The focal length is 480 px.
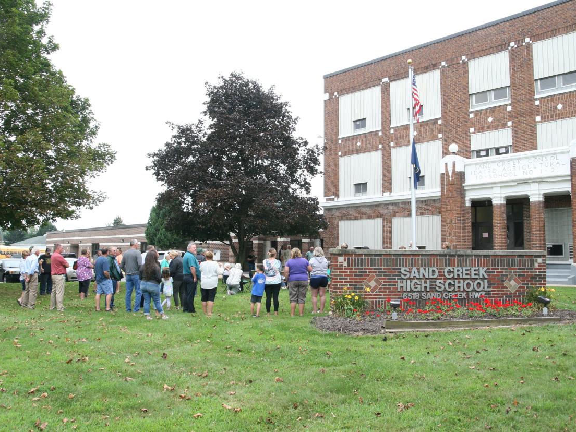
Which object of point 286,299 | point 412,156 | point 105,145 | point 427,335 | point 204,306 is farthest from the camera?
point 105,145

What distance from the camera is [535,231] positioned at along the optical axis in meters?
22.2

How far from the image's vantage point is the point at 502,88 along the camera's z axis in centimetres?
2632

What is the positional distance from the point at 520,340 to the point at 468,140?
68.3ft

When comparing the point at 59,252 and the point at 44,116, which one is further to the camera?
the point at 44,116

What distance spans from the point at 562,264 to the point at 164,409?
2259 centimetres

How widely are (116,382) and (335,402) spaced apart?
292 centimetres

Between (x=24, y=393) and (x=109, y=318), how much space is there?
599cm

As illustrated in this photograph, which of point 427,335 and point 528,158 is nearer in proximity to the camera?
point 427,335

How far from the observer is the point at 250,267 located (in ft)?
86.5

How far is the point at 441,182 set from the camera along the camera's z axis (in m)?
25.4

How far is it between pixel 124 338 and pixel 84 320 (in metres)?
2.92

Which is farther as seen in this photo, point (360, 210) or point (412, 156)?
point (360, 210)

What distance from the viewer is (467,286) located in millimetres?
11985

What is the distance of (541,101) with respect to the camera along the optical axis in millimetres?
24707

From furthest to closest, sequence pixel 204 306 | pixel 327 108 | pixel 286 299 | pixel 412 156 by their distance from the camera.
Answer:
pixel 327 108 → pixel 412 156 → pixel 286 299 → pixel 204 306

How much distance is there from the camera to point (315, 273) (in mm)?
12443

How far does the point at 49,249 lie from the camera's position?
18123 millimetres

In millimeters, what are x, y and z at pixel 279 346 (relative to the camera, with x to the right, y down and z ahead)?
(-143, 2307, 8508)

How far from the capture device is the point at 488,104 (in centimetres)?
2674

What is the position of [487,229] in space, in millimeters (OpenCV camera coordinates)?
(10950, 732, 26370)

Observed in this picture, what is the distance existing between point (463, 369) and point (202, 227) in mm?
22584

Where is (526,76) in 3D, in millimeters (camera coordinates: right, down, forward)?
(12603, -7369, 25302)
